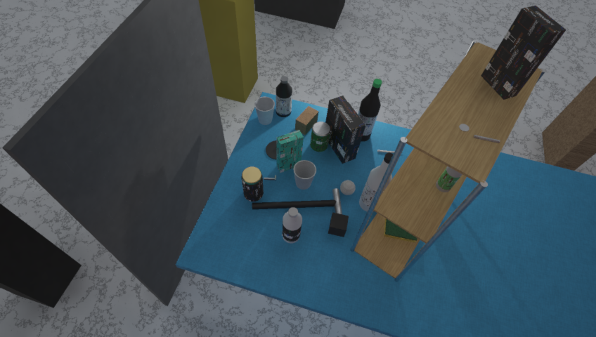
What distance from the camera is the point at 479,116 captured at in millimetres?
806

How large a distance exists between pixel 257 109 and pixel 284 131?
0.15 metres

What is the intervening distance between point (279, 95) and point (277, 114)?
0.377 ft

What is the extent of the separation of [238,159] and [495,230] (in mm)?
1003

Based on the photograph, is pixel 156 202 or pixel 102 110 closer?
pixel 102 110

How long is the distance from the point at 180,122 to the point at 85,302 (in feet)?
3.84

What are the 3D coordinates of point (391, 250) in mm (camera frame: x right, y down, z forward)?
(326, 284, 1270)

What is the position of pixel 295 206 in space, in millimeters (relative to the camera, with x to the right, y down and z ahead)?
(-9, 139, 1332)

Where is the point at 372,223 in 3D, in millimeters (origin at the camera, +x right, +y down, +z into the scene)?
(268, 199, 1323)

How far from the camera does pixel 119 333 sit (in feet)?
6.08

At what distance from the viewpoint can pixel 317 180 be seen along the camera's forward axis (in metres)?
1.42

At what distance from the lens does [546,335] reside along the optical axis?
3.758ft

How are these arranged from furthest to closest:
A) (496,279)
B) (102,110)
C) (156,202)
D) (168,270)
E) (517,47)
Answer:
(168,270) → (156,202) → (496,279) → (102,110) → (517,47)

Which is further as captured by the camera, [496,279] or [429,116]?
[496,279]

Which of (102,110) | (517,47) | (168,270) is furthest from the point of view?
(168,270)

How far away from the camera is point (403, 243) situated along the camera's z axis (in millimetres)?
1286

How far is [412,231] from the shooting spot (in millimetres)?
978

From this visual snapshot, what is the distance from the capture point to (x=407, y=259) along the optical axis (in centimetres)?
125.4

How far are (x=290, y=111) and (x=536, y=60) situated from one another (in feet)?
3.24

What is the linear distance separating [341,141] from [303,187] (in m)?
0.23

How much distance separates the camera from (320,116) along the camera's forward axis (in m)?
1.61

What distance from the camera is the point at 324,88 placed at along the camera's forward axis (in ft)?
9.53

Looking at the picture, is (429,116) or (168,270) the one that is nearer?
(429,116)
